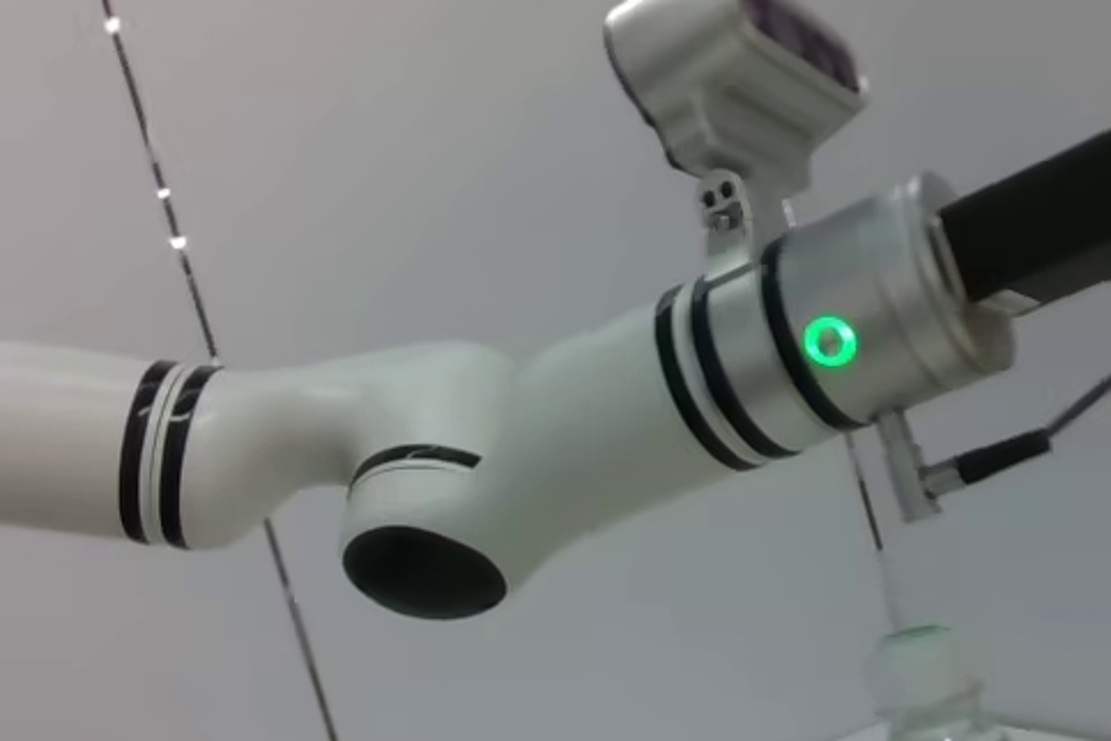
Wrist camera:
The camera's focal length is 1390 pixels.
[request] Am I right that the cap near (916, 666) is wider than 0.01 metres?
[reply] yes
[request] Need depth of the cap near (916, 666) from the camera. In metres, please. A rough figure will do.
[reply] 0.39 metres
